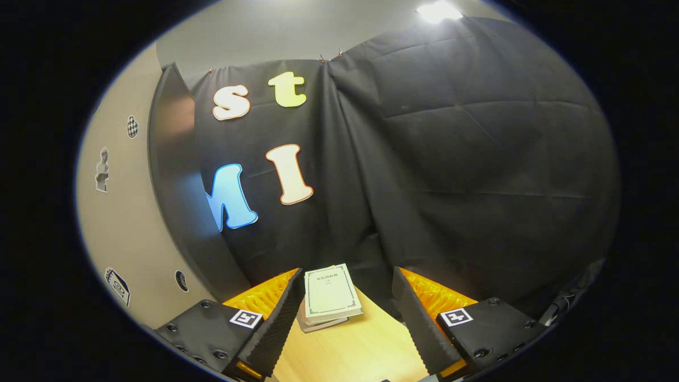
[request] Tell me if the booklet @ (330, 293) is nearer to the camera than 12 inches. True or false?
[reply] False
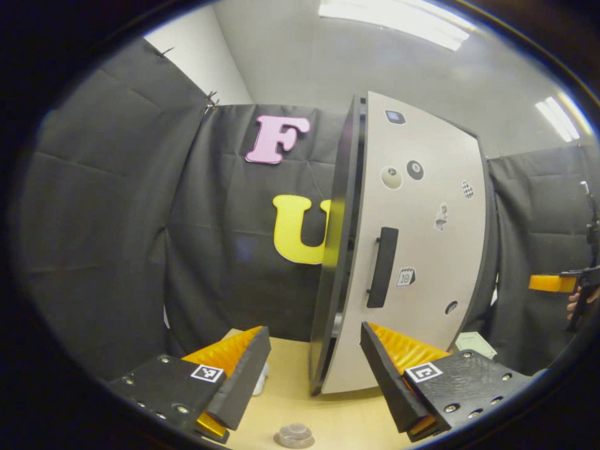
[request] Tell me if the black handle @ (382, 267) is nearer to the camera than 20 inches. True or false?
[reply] True
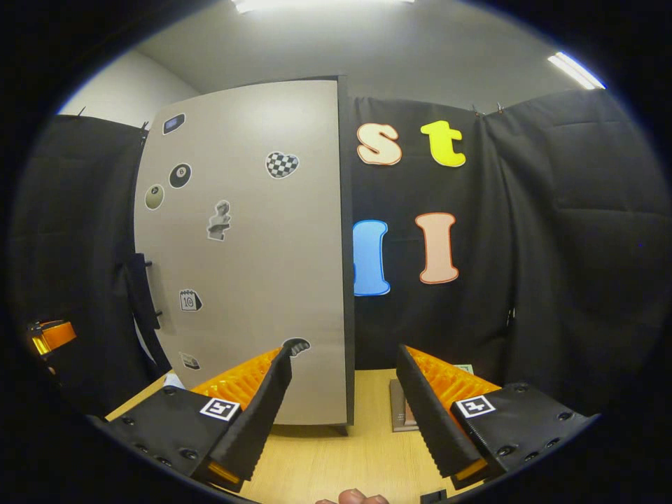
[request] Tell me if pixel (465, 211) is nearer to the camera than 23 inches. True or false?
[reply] False
